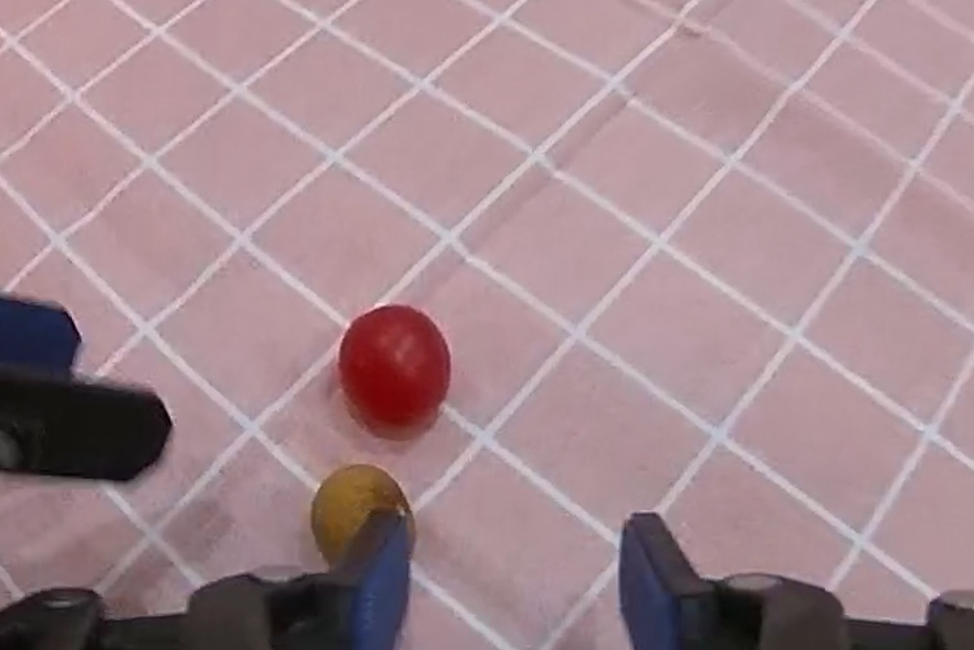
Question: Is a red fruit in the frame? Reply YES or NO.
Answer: YES

